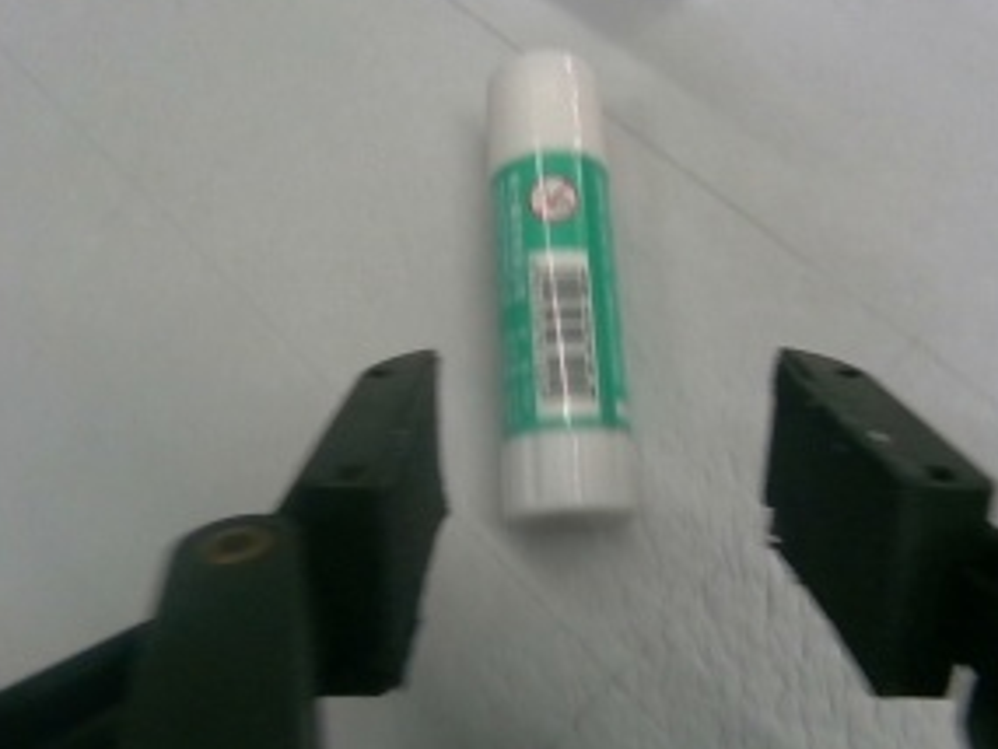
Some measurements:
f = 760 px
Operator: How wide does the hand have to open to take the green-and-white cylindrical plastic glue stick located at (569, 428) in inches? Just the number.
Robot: 0.9
